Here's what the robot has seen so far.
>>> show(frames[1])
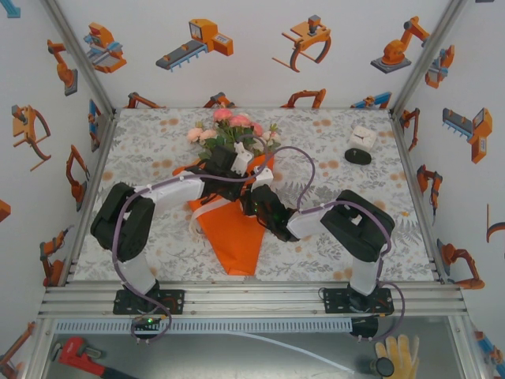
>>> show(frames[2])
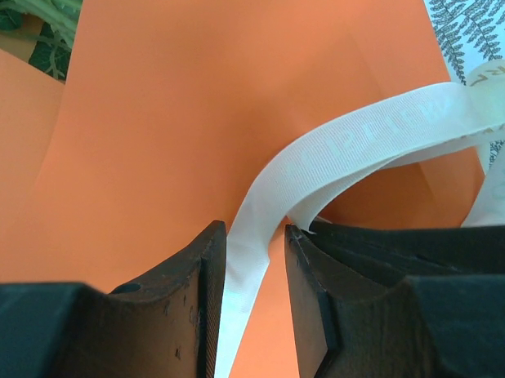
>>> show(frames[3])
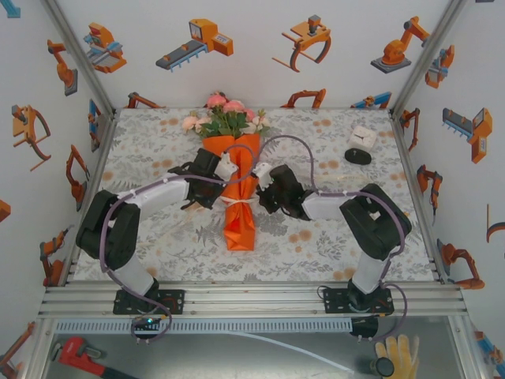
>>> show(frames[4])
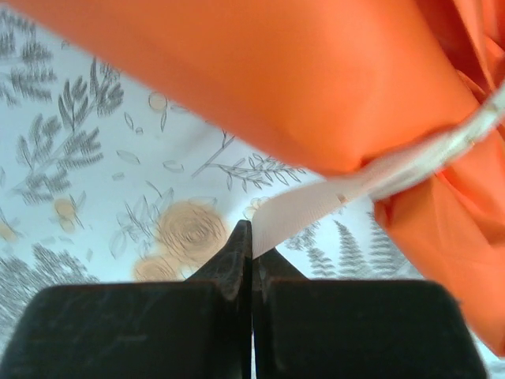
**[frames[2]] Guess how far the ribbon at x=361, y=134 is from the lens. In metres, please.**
Close to 0.126 m.

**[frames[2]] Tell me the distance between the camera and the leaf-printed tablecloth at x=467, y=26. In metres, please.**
The leaf-printed tablecloth at x=467, y=26 sits about 0.166 m away.

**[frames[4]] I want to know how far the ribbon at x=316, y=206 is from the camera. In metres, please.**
0.125 m.

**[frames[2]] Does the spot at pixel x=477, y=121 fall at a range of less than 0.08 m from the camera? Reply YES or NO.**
NO

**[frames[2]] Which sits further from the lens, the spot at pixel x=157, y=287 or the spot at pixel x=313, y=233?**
The spot at pixel x=313, y=233 is the more distant one.

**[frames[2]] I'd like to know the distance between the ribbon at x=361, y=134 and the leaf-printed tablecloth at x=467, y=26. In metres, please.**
It's about 0.102 m.

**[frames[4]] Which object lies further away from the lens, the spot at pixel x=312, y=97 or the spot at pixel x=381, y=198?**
The spot at pixel x=381, y=198, I'd say.

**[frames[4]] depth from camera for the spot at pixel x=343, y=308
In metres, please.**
0.032 m from the camera.

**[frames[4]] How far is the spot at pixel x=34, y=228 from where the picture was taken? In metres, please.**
Somewhere near 0.190 m.

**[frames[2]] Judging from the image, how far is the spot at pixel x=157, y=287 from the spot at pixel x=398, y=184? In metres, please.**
~0.124 m

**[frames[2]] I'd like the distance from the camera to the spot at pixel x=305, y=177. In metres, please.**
Around 0.128 m.

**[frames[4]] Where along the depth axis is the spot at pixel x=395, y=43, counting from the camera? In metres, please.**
Close to 0.090 m.

